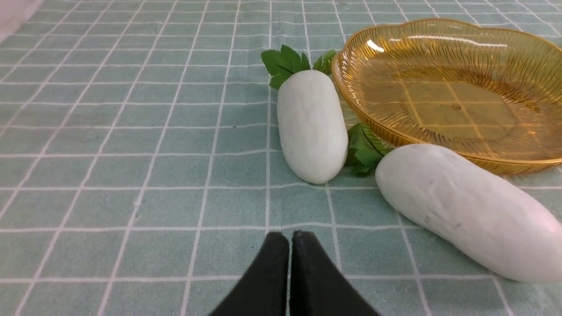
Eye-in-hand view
The camera is separated from the radish at x=312, y=125 by 28.6cm.
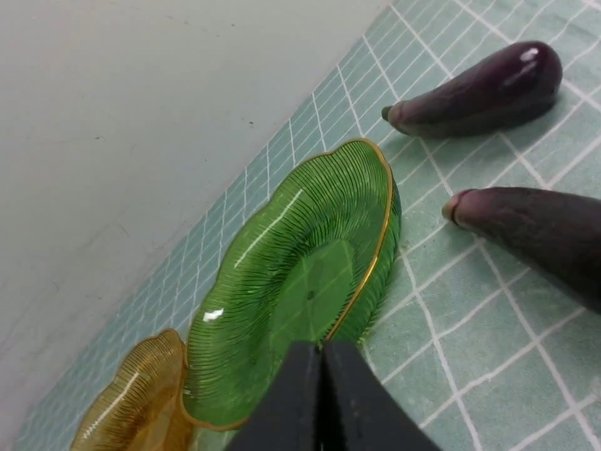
The camera is separated from the green plate at x=297, y=207 by 52.9cm.
